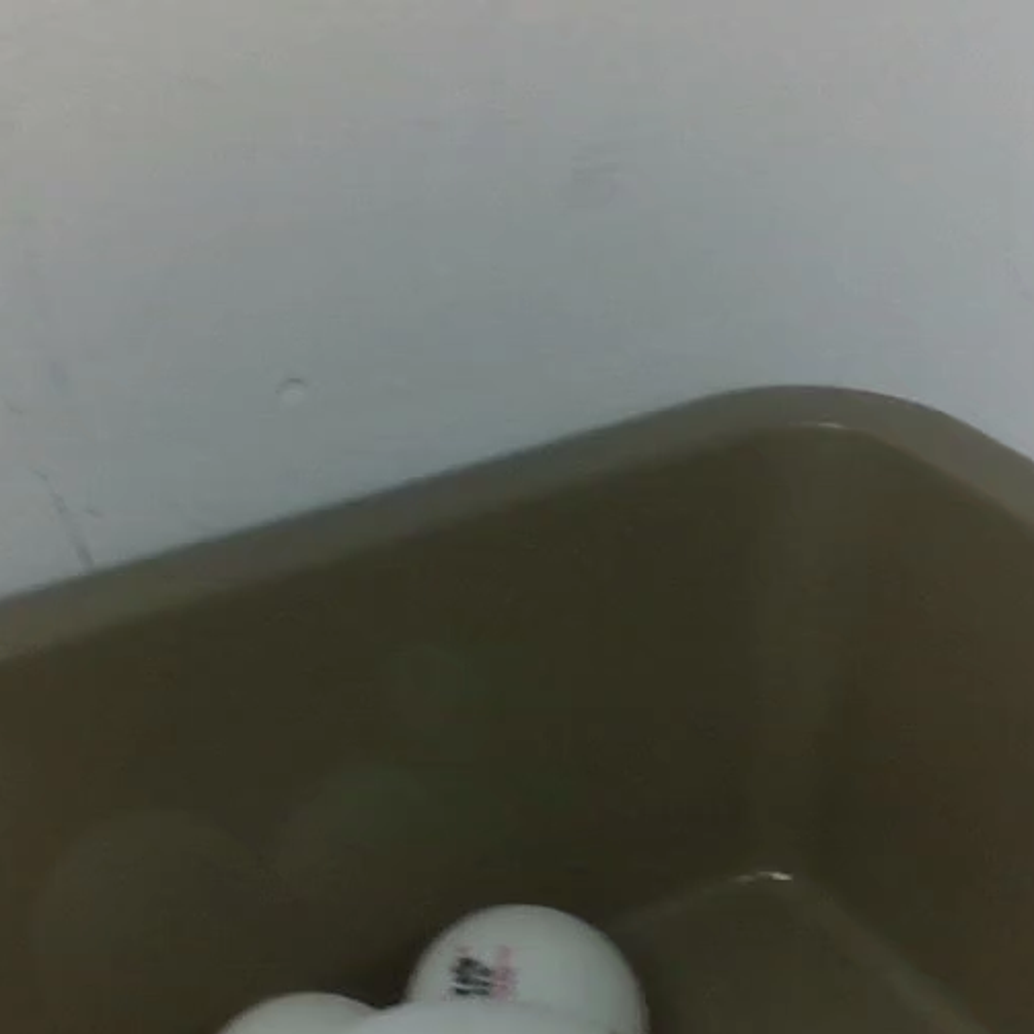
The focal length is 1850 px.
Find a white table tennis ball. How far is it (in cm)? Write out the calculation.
Pixel: (517, 952)
Edge pixels: (432, 945), (638, 985)
Size in pixels = √((638 - 432)² + (985 - 945)²) = 210 px
Actual size ≈ 3.5 cm
Distance = focal length × actual size / size in pixels = 1850 × 3.5 / 210 = 30.8 cm
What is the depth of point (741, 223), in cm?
33.2
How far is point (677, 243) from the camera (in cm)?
32.7
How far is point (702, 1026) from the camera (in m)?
0.34
